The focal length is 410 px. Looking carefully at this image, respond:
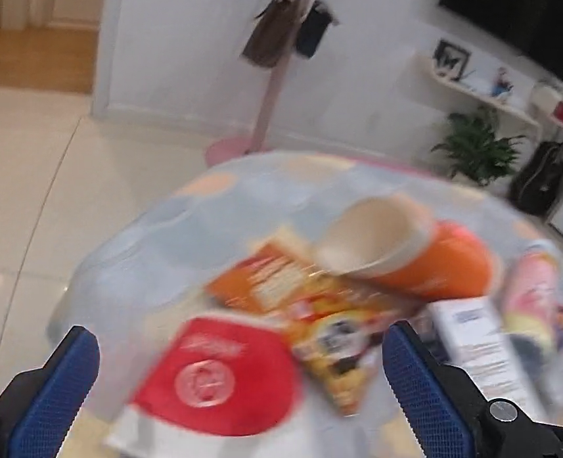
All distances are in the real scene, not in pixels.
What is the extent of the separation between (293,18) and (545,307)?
3.962 ft

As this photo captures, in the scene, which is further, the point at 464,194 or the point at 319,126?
the point at 319,126

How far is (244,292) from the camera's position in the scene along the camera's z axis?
0.24 m

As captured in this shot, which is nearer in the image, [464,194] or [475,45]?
[464,194]

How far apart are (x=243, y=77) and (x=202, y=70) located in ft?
0.57

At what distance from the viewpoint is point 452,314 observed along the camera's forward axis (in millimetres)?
236

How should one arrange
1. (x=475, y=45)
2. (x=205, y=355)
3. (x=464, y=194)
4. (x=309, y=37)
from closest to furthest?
1. (x=205, y=355)
2. (x=464, y=194)
3. (x=309, y=37)
4. (x=475, y=45)

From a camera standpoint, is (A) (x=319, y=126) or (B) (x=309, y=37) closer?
(B) (x=309, y=37)

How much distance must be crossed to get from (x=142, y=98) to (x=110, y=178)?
44.3 centimetres

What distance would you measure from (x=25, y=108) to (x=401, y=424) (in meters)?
1.85

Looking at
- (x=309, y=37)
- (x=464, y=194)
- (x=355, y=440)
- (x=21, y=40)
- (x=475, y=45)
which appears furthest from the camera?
(x=21, y=40)

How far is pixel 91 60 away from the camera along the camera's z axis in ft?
6.47

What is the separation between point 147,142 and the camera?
155.6 centimetres

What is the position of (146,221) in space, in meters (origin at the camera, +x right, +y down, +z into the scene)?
(-0.093, -0.005, 0.268)

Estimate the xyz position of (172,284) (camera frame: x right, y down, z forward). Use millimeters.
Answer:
(-64, 33, 232)

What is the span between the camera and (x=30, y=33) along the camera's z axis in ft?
6.82

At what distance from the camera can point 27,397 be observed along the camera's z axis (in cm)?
6.8

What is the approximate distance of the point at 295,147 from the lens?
187.0 centimetres

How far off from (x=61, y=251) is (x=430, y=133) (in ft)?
5.78

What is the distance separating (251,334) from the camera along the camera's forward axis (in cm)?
18.1

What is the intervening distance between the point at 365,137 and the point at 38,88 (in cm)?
162.4

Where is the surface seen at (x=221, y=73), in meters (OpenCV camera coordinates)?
(-0.235, -0.633, 1.554)

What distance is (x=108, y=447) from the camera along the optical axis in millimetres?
154
